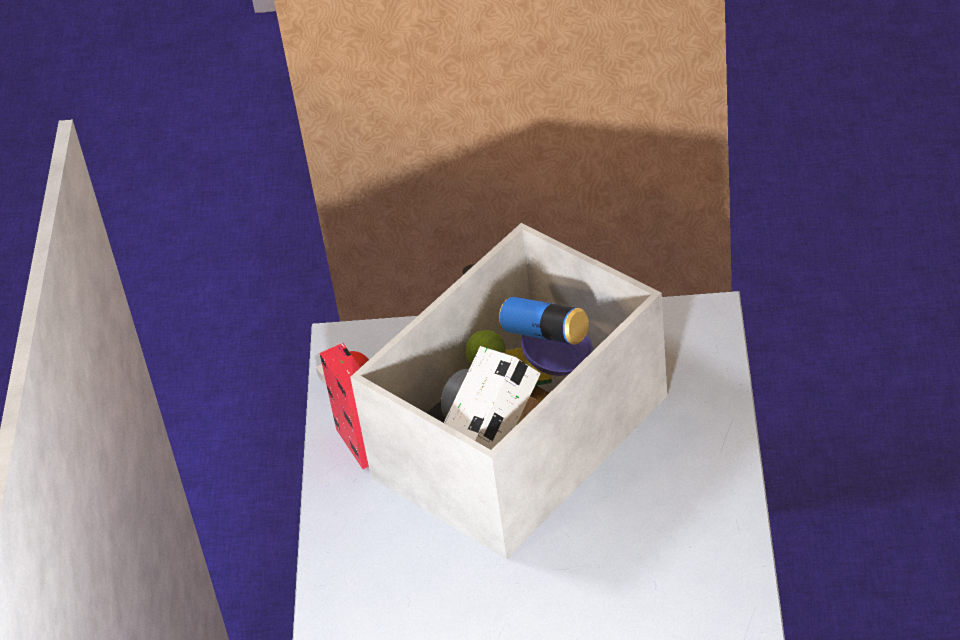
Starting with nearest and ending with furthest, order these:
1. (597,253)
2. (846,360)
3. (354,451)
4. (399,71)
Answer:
(354,451), (399,71), (597,253), (846,360)

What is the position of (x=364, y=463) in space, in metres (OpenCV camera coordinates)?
(-0.171, 0.212, 3.266)

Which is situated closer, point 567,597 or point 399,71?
point 567,597

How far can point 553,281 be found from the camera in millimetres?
3311

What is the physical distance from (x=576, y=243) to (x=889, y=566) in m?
0.957

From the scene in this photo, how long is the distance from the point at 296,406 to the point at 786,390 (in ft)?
3.362

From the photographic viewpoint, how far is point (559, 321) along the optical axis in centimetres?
317.4

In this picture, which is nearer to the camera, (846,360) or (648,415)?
(648,415)

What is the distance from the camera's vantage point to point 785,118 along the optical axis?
5149 millimetres

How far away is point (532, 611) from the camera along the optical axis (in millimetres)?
3062

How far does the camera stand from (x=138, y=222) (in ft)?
16.792

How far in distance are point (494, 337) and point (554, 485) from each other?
0.821ft

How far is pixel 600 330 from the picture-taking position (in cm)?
330.8

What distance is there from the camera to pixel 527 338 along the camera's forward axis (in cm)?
327.8

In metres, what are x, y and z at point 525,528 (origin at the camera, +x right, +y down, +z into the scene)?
(0.065, 0.296, 3.135)

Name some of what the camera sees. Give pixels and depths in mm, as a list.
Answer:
- box [491,397]: 3044 mm

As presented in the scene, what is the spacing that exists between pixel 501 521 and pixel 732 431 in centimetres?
40.5

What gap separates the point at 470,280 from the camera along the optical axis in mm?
3227
